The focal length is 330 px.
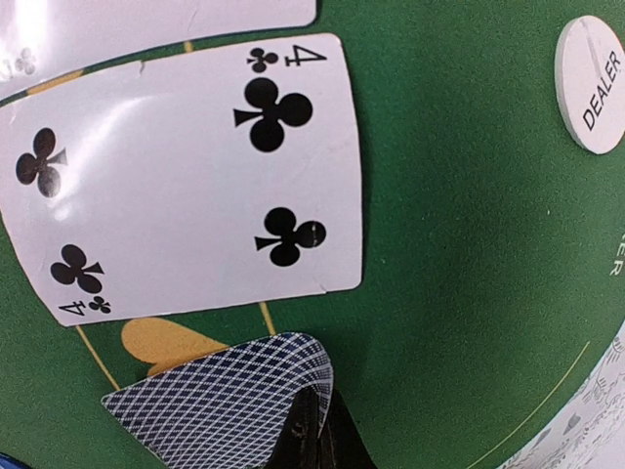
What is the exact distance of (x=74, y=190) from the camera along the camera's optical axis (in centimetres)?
5.9

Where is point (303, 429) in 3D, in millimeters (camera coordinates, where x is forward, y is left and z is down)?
(70, 3, 47)

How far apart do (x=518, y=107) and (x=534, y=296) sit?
6.7cm

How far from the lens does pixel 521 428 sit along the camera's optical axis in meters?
0.14

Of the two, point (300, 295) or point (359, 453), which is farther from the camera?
point (300, 295)

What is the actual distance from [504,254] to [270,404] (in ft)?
0.27

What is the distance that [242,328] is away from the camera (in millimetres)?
83

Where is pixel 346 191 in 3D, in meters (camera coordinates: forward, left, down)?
(0.071, -0.007, -0.009)

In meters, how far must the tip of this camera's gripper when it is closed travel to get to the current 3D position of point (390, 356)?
0.03

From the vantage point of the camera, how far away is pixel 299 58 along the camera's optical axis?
0.06 meters

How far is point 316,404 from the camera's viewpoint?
0.08 meters

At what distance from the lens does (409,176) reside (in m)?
0.08

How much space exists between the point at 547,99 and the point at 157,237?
0.364 ft

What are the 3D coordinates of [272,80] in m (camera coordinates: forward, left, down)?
(0.062, 0.008, -0.030)

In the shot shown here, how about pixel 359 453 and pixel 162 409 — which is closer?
pixel 359 453

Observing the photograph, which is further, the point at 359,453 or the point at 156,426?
the point at 156,426

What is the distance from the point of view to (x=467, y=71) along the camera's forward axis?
0.229ft

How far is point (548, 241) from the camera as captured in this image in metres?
0.09

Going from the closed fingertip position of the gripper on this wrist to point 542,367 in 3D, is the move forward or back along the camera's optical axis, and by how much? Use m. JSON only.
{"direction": "forward", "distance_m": 0.026}

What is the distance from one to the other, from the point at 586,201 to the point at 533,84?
5.0 centimetres

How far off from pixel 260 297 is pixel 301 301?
0.01m

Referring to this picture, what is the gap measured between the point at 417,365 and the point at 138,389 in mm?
87

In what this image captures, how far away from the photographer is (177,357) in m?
0.08

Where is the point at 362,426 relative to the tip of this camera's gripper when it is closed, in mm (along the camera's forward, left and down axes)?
(12, -16, 18)

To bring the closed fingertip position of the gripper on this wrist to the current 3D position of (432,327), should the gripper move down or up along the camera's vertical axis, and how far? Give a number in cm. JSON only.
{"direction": "up", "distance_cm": 2.3}
